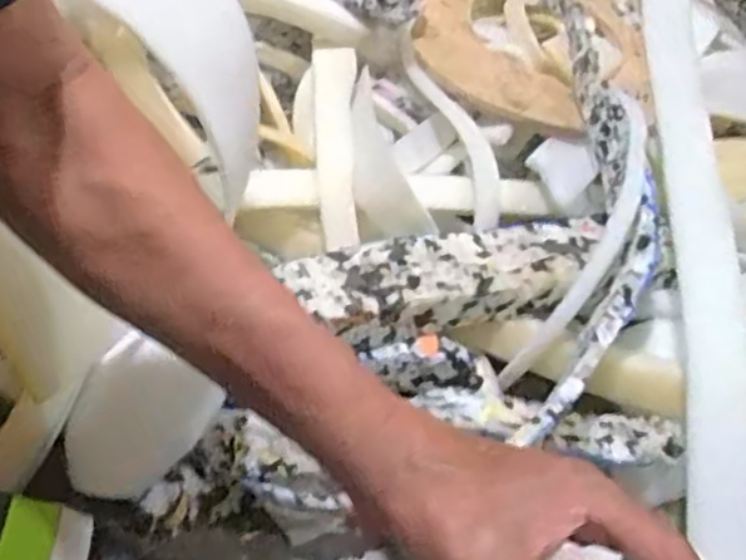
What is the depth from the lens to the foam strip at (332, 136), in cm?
62.5
